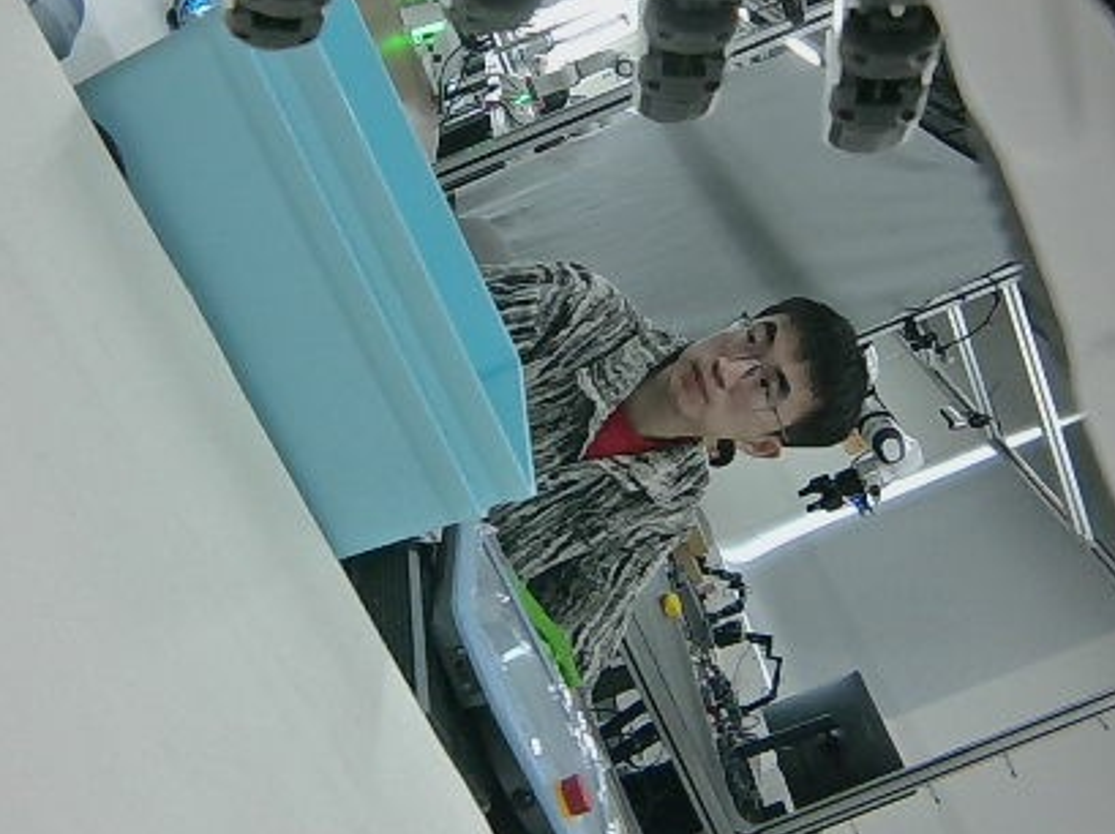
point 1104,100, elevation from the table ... 26.2 cm
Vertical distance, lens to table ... 23.2 cm
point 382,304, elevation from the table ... 8.6 cm
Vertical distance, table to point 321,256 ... 6.8 cm
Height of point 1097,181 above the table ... 26.1 cm
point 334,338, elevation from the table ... 5.4 cm
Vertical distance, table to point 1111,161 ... 26.2 cm
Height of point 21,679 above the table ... 0.0 cm
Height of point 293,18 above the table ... 19.7 cm
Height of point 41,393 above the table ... 0.0 cm
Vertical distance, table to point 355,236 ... 8.9 cm
